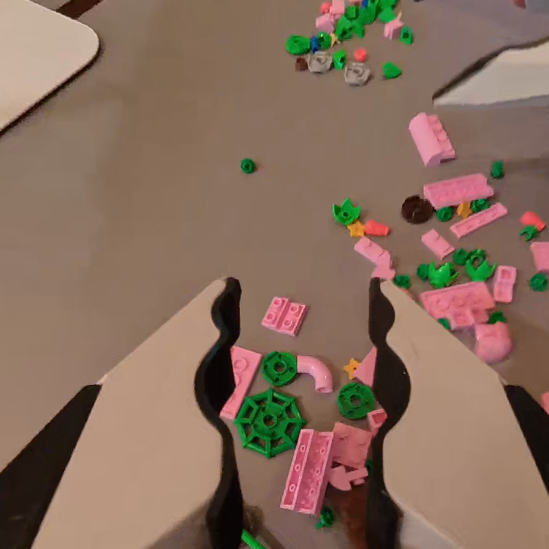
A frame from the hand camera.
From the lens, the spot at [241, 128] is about 0.303 metres away.
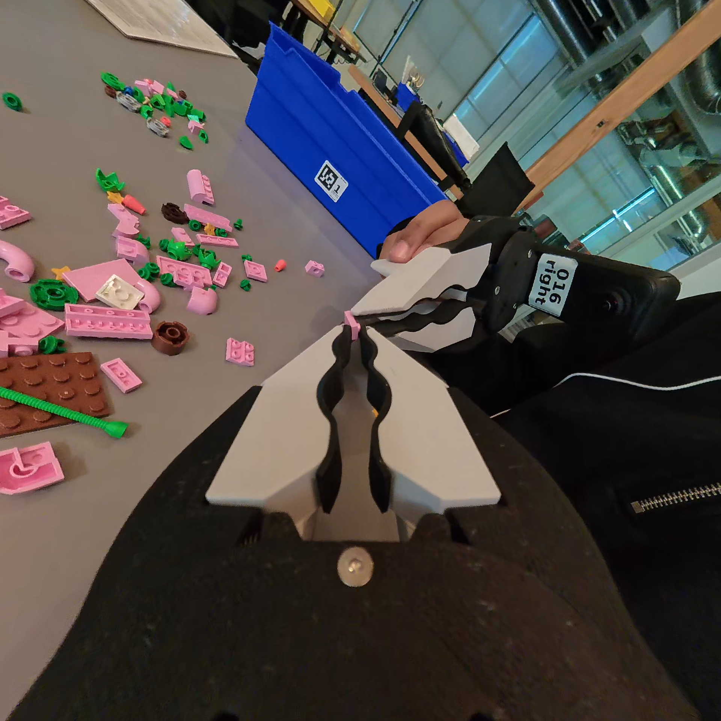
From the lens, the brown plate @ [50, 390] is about 0.123 metres away.
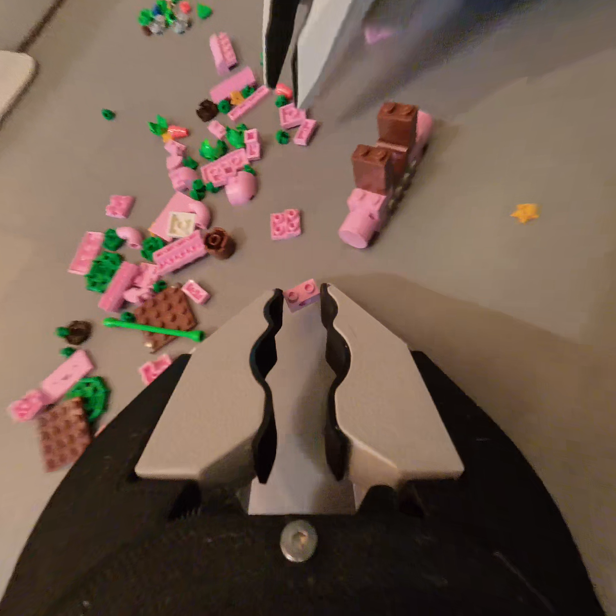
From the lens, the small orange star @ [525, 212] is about 0.151 metres away.
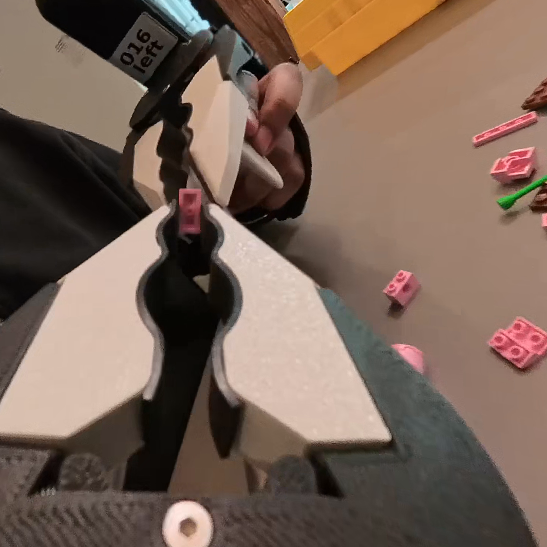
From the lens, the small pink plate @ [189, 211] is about 0.134 metres away.
